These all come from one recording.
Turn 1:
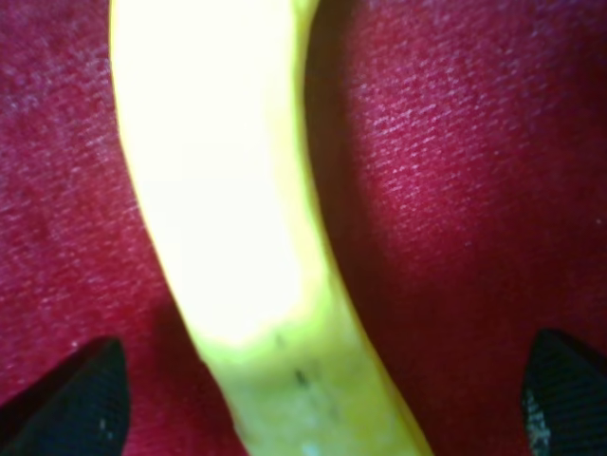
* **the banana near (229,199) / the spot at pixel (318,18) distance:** 50 mm.
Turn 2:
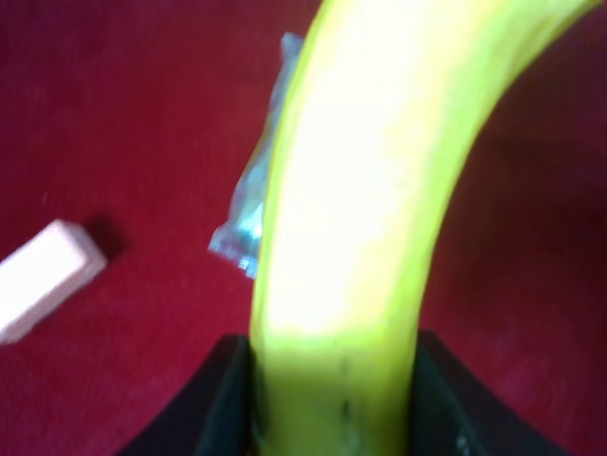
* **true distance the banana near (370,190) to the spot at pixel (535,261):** 273 mm.
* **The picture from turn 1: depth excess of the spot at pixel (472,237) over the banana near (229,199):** 40 mm.
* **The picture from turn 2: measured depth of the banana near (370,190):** 89 mm.
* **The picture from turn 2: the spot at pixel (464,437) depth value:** 77 mm.
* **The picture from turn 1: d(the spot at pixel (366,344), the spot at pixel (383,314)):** 29 mm.
